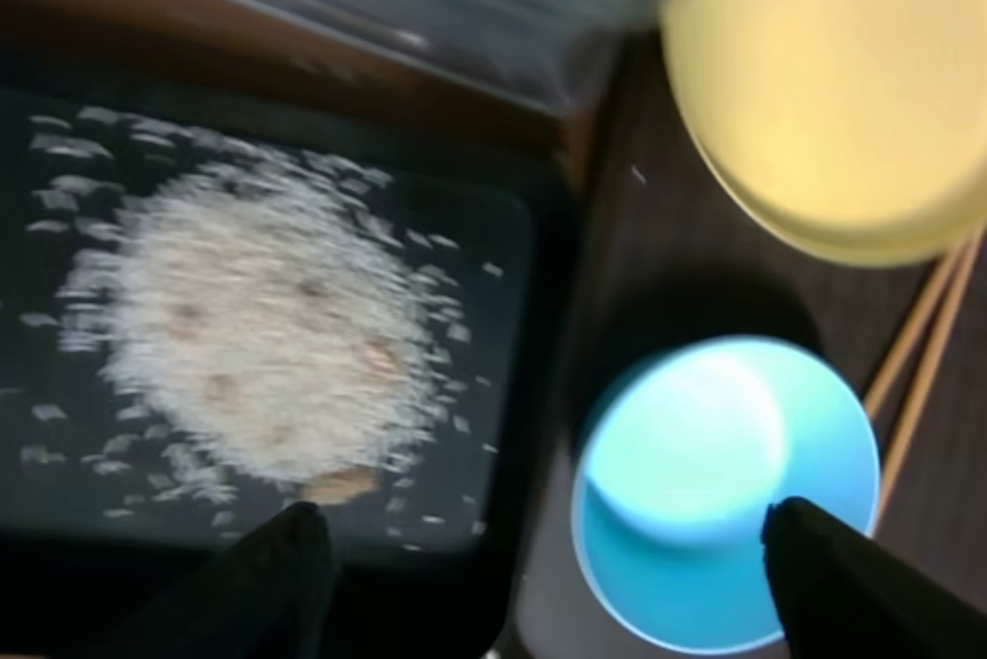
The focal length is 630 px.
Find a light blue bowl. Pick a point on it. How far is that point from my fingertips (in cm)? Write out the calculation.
Where the fingertips would meet: at (536, 533), depth ≈ 9.5 cm
Light blue bowl: at (729, 424), depth ≈ 27.4 cm
Ahead = object depth - fingertip depth = 27.4 - 9.5 = 17.9 cm
Right of the fingertips ≈ 8.2 cm
Down from the fingertips ≈ 1.6 cm
Straight-line distance = sqrt(ahead^2 + right^2 + down^2) = sqrt(17.9^2 + 8.2^2 + 1.6^2) = 19.8 cm
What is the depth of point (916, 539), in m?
0.303
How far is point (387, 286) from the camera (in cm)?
24.1
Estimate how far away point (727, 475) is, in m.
0.278
